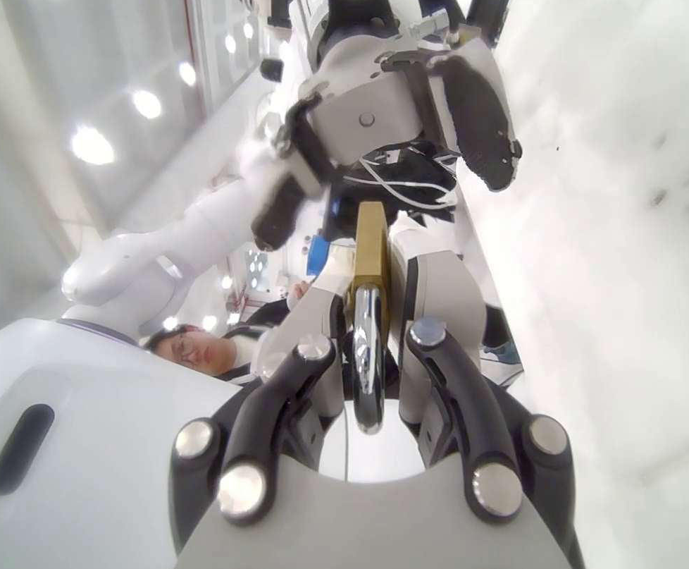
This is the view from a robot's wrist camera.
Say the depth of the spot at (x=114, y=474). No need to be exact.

29cm

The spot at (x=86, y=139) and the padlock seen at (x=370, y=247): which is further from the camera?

the spot at (x=86, y=139)

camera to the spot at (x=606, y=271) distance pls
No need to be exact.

20cm

